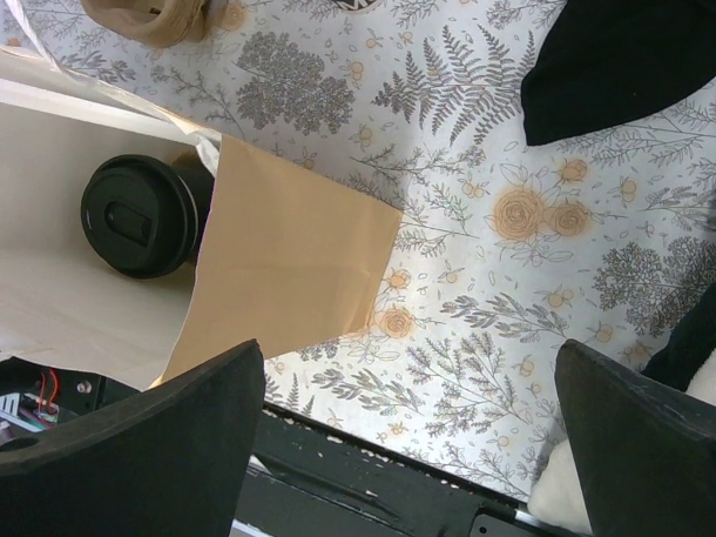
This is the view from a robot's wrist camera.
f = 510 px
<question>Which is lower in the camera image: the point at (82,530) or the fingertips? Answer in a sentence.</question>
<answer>The point at (82,530) is lower in the camera image.</answer>
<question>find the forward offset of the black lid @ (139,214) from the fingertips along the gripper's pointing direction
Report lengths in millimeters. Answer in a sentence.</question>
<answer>Measured along the approach axis, the fingertips are short of the black lid @ (139,214) by 181 millimeters.</answer>
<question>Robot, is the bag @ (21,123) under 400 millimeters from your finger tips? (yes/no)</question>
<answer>yes</answer>
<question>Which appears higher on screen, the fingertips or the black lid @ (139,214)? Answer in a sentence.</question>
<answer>In the shot, the black lid @ (139,214) appears higher than the fingertips.</answer>
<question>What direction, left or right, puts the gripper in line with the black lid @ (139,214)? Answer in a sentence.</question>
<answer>The lateral correction needed for the black lid @ (139,214) is to the left.</answer>
